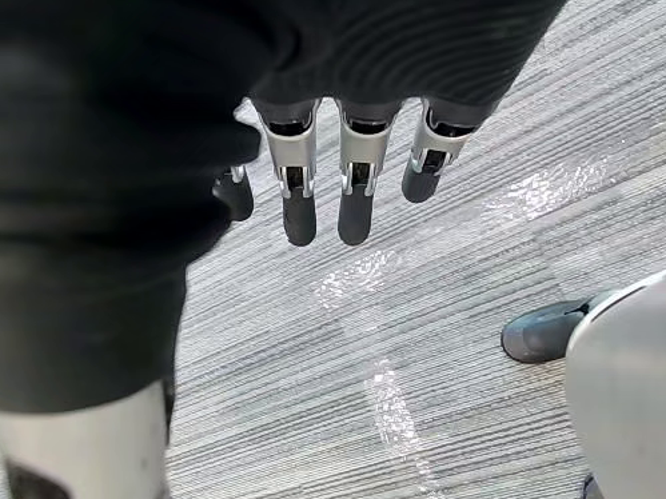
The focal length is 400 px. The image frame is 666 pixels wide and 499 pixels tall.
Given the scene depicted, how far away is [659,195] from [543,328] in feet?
0.711

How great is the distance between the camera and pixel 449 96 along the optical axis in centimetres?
7.2

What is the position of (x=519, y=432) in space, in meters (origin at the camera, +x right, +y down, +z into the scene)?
(0.243, 0.239, 0.519)

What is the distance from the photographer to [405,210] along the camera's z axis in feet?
1.950

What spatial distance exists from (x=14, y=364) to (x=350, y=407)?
0.606 metres

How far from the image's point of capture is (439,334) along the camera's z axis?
565 millimetres

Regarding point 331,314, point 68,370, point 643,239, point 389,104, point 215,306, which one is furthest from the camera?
point 215,306

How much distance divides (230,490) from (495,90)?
2.491ft

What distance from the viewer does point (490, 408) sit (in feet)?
1.751

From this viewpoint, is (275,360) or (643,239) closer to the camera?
(643,239)

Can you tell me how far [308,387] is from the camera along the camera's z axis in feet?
2.060

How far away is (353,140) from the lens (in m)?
0.129

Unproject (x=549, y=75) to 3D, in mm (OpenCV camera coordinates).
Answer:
(291, -235, 546)

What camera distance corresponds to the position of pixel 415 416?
0.567m

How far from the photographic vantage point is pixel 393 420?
0.577m

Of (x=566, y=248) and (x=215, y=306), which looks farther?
(x=215, y=306)

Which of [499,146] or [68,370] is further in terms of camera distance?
[499,146]

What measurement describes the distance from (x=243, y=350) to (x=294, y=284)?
14.6 cm

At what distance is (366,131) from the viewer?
12.3cm

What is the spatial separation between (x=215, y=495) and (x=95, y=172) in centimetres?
78.4

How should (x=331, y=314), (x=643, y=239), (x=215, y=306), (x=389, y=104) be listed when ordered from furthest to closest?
1. (x=215, y=306)
2. (x=331, y=314)
3. (x=643, y=239)
4. (x=389, y=104)

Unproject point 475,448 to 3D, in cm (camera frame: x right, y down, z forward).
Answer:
(19.2, 26.8, 53.6)

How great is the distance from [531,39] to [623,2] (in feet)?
2.120
